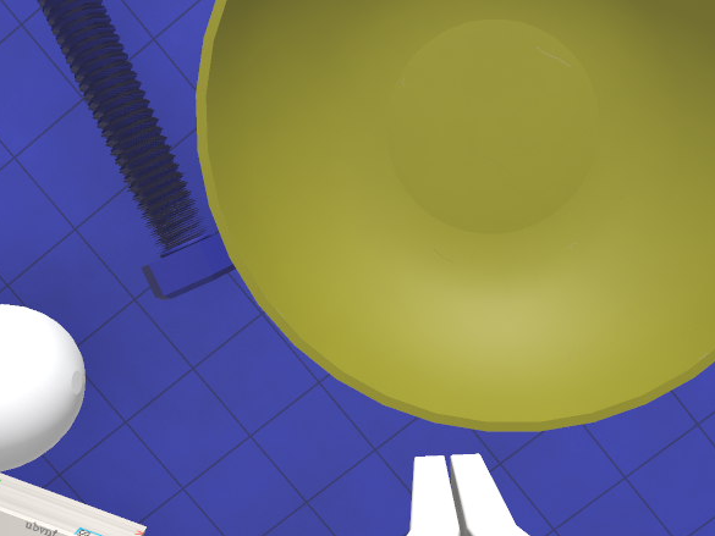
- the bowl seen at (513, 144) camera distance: 9.7in
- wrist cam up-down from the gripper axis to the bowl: Up by 2.8in
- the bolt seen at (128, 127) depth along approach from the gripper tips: 3.8in
